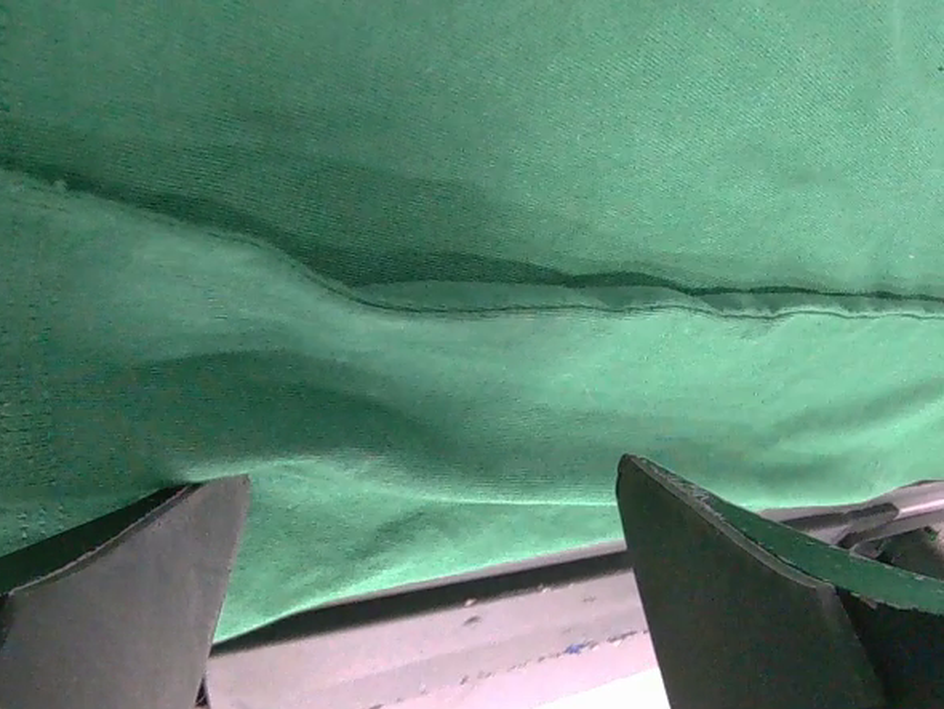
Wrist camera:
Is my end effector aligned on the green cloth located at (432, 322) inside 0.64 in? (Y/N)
N

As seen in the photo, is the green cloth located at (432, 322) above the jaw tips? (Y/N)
Y.

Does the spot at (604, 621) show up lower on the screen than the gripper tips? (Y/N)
Y.

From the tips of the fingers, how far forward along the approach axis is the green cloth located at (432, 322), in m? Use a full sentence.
The fingertips would come level with the green cloth located at (432, 322) after a forward move of 0.010 m.

